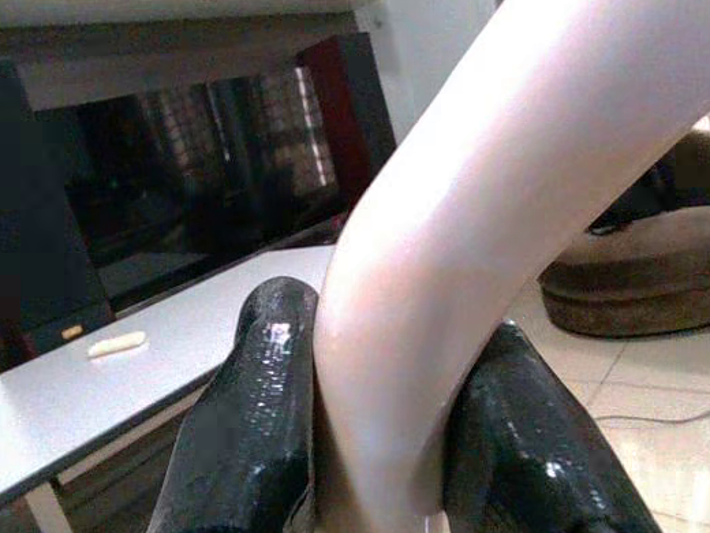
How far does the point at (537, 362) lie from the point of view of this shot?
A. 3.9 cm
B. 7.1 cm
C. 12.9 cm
B.
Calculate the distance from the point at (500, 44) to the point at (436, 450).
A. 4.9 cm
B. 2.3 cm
A.
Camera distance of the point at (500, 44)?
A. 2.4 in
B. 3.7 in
A.
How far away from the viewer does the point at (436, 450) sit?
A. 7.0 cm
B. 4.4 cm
A.
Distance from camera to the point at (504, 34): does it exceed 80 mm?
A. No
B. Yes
A.
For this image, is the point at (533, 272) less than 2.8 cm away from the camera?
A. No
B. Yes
A.
